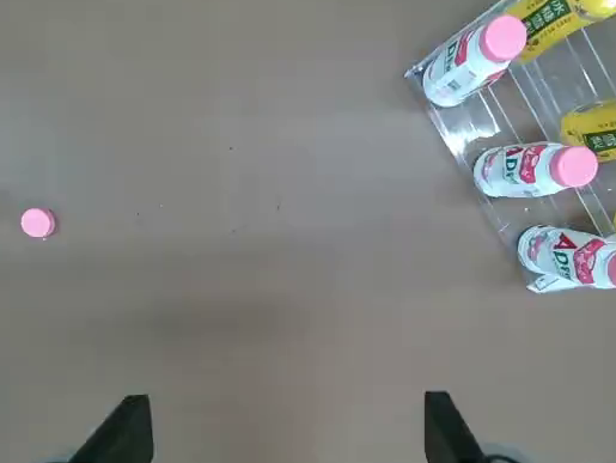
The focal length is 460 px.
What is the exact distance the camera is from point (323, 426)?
2.170ft

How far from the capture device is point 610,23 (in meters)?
0.557

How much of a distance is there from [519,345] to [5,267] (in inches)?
28.59

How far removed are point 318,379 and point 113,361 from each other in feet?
0.954

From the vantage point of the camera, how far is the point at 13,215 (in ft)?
2.079

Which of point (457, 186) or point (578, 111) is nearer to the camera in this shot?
point (578, 111)

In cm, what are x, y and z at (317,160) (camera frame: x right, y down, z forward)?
(1.3, -9.5, 62.6)

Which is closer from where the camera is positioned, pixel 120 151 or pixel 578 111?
pixel 578 111

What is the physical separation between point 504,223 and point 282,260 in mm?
308

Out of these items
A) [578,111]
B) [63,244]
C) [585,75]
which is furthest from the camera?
[63,244]

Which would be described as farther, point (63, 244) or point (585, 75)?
point (63, 244)

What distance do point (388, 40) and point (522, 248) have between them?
0.331 metres

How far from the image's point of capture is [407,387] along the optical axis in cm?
65.5

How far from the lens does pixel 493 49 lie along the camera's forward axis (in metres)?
0.422

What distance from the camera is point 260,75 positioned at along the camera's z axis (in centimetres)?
61.5

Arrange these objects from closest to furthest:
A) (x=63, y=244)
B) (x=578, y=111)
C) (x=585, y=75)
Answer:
(x=578, y=111)
(x=585, y=75)
(x=63, y=244)

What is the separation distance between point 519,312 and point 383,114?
1.107 feet

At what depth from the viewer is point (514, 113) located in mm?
613

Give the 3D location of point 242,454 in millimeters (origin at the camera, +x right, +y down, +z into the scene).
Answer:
(-94, 321, 665)

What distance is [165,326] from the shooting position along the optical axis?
25.51 inches

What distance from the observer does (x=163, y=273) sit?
64.1cm

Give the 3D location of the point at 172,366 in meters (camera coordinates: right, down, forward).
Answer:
(-0.190, 0.191, 0.653)

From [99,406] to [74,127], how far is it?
1.278 feet
